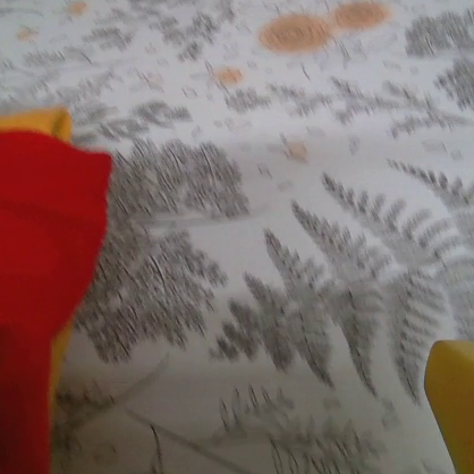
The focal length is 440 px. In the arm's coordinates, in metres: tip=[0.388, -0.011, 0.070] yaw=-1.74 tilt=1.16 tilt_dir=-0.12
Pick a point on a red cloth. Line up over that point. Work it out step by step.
Red cloth: at (3, 210)
Spot straight below the gripper: (228, 428)
Error right in the picture ≈ -0.056 m
Error up in the picture ≈ 0.044 m
Picture right, in the arm's axes = (cos(yaw), sin(yaw)) = (cos(-1.74), sin(-1.74)) = (-0.168, -0.986)
Picture up, in the arm's axes = (-sin(yaw), cos(yaw)) = (0.986, -0.168)
Move = error right · picture right + error up · picture up = -0.056 · (-0.168, -0.986) + 0.044 · (0.986, -0.168) = (0.053, 0.048) m
Target = tip + move = (0.388, -0.011) + (0.053, 0.048) = (0.441, 0.037) m
Length of the move = √(0.053² + 0.048²) = 0.072 m
Lined up already (within 0.02 m)? 0.072 ≥ 0.02, so no
